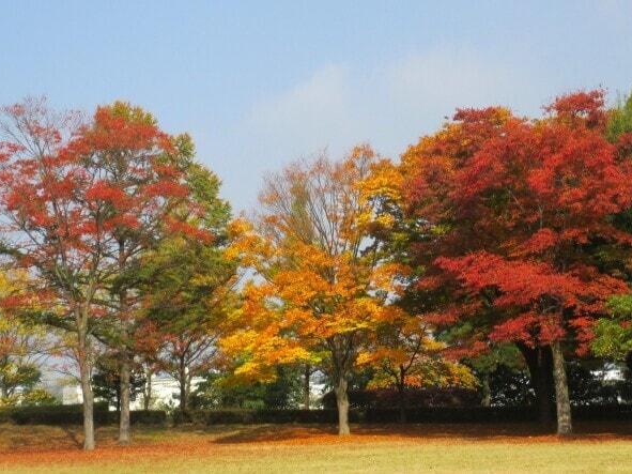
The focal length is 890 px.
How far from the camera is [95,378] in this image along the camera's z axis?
48.3 m

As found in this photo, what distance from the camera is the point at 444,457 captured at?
2280 cm

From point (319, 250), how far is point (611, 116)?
12048mm

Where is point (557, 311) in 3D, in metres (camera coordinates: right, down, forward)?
(8.27, 2.56, 30.44)

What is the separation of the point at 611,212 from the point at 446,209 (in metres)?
6.44

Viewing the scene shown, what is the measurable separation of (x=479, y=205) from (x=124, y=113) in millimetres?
18100

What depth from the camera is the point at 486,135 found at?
32808 mm

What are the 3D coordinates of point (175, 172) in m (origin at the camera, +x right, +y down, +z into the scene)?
(-5.50, -2.52, 34.73)

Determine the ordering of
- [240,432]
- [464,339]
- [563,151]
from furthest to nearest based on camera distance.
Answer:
[240,432]
[464,339]
[563,151]

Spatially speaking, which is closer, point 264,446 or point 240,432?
point 264,446

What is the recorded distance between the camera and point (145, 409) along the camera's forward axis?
48.4 meters

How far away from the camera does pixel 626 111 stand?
3279cm

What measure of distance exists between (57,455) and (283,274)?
10727mm

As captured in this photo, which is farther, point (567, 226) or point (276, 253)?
point (276, 253)

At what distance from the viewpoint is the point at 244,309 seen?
3669cm

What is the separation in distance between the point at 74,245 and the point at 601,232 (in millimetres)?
18355

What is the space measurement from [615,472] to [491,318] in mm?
17314

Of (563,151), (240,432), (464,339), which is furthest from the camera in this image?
(240,432)

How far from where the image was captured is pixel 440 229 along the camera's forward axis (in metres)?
36.5

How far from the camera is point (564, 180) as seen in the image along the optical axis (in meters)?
29.4

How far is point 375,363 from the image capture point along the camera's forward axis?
3712 centimetres

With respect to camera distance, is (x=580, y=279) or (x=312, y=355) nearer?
(x=580, y=279)

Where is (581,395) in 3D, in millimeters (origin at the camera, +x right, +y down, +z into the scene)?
(13823, 8250, 46346)
